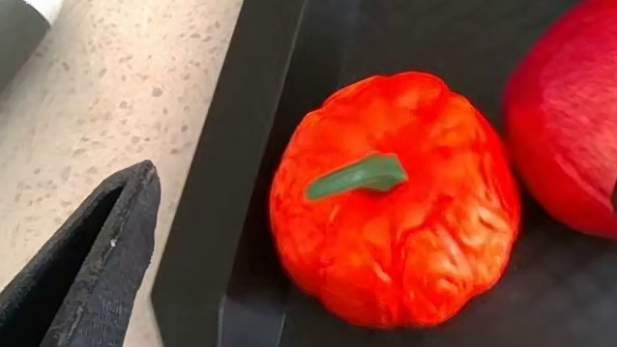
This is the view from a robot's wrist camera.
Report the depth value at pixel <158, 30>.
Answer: About 323 millimeters
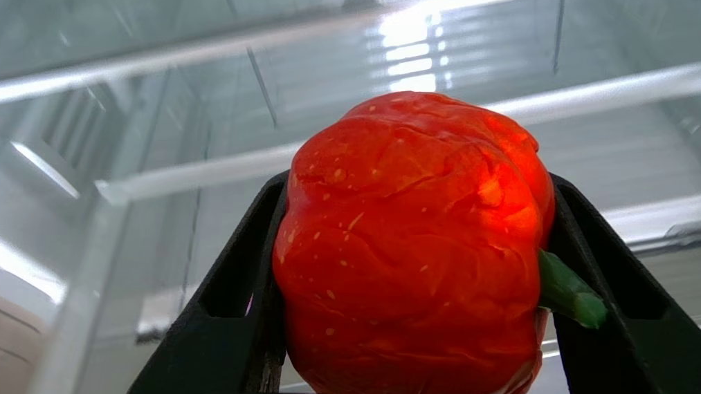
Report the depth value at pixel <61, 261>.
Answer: About 316 millimeters
